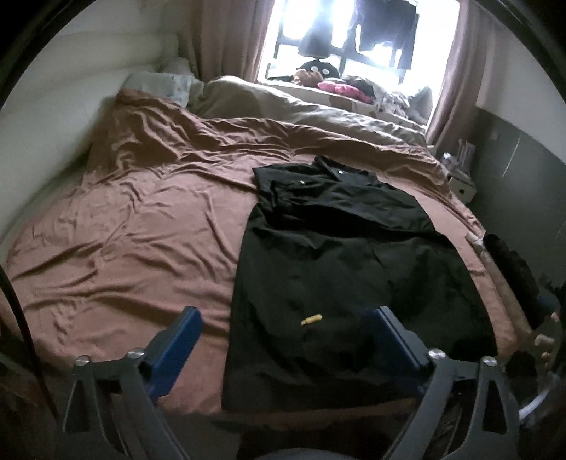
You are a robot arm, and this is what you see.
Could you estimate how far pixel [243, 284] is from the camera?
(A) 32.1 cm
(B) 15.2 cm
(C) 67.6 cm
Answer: A
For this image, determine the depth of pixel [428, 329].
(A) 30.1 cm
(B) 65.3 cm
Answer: A
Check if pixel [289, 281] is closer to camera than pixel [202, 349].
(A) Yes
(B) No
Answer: B
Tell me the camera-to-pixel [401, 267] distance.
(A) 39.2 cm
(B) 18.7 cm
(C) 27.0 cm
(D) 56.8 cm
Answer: A
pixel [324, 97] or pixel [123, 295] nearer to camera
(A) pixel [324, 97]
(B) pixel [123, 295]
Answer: B
